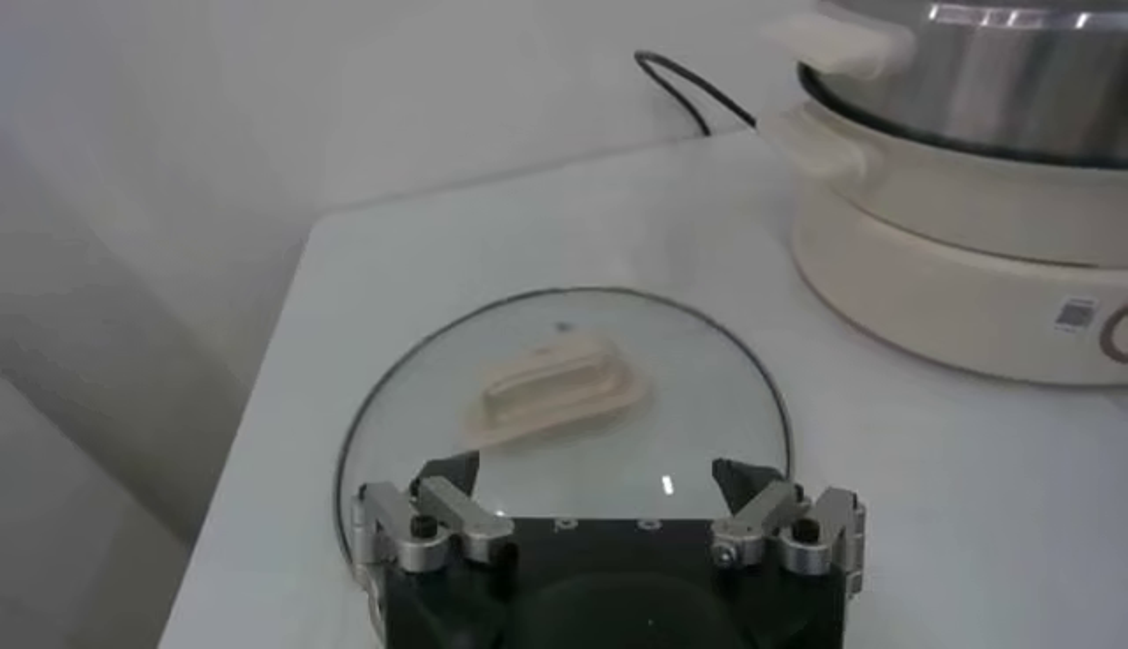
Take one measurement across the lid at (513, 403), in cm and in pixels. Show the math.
Actual size ≈ 27.9 cm
Edge pixels: (365, 404), (781, 402)
Apparent size = √((781 - 365)² + (404 - 402)²) = 416 px
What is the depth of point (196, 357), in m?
0.71
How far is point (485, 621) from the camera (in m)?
0.12
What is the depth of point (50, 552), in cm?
54.1
